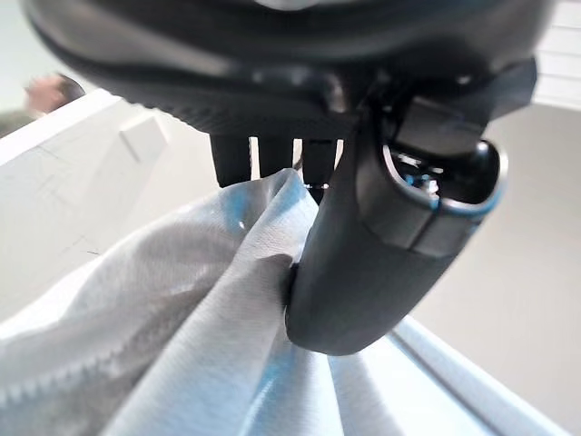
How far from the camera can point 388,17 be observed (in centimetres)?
3.9

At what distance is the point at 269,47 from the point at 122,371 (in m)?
0.11

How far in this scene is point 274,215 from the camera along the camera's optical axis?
96mm

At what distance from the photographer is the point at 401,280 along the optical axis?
2.14 inches

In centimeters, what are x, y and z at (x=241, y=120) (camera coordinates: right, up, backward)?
(-1.5, 2.5, -6.4)

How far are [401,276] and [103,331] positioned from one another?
113mm

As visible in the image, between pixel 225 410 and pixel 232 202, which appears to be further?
pixel 232 202

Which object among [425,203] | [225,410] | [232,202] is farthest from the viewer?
[232,202]

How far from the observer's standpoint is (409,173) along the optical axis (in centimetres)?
4.9

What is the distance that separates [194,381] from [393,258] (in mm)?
67

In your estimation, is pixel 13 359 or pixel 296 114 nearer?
pixel 296 114

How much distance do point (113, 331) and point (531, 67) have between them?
0.463ft

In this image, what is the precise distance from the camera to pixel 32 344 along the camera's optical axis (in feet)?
0.35

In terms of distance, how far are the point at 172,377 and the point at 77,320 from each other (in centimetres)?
6.2

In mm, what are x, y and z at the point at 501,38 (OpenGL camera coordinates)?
(29, 28, -41)

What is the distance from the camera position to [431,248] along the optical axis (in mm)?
48

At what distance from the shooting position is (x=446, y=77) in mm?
45

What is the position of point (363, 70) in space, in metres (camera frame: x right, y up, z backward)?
(0.010, 0.026, -0.046)

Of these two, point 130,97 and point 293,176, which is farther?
point 293,176

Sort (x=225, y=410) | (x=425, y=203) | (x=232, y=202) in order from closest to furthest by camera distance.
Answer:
(x=425, y=203) → (x=225, y=410) → (x=232, y=202)

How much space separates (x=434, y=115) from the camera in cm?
4.7

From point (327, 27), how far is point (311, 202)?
0.07 metres

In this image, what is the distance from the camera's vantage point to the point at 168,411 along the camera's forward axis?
0.238 ft
